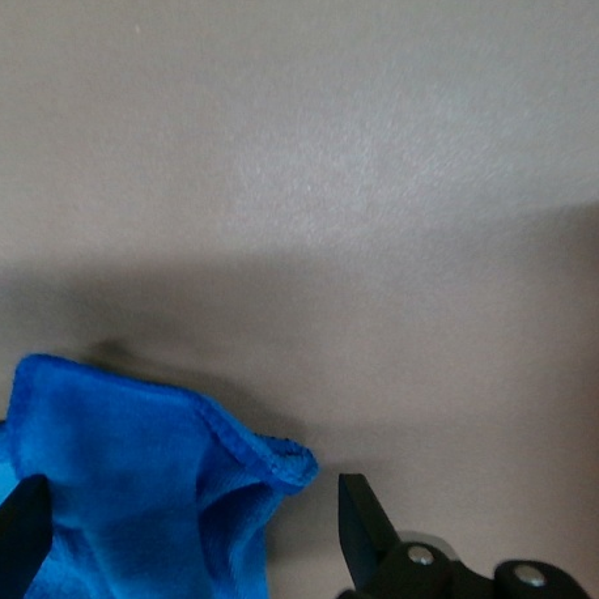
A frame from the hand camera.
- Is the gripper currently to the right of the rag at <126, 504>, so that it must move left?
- yes
